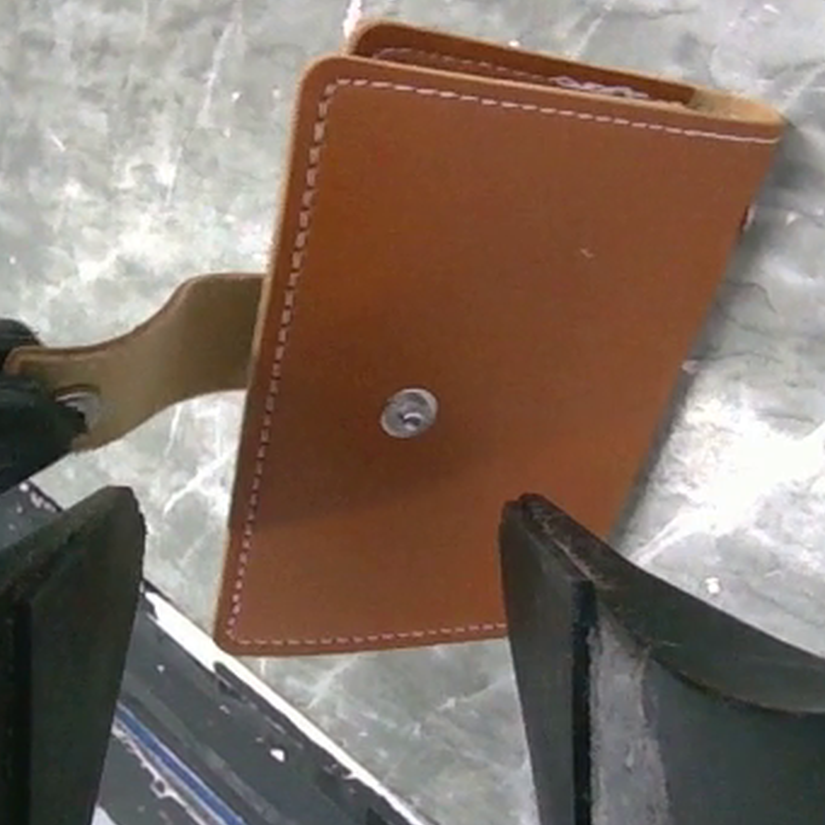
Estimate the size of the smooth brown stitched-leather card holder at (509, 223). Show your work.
True span ~ 10.8 cm
Edges: (429, 643), (551, 58)
Apparent span = sqrt((551 - 429)**2 + (643 - 58)**2) = 598 px
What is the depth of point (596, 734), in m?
0.098
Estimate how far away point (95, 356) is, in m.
0.124
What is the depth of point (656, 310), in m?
0.157
